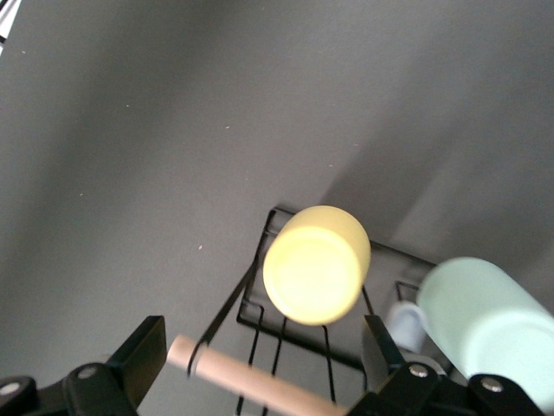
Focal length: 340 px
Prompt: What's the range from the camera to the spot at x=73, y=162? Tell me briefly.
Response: The depth is 36.3 cm.

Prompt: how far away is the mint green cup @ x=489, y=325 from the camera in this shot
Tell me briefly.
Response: Somewhere near 18.0 cm.

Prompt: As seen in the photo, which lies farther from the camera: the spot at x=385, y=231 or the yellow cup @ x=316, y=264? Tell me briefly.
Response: Looks like the spot at x=385, y=231.

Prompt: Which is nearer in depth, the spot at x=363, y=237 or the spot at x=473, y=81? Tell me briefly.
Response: It's the spot at x=363, y=237.

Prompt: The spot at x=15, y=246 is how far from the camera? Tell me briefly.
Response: 38.6 cm from the camera.

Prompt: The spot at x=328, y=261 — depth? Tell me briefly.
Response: The spot at x=328, y=261 sits about 18.0 cm away.

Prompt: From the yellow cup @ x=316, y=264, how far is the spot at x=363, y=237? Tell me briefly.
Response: Straight line: 4.9 cm.

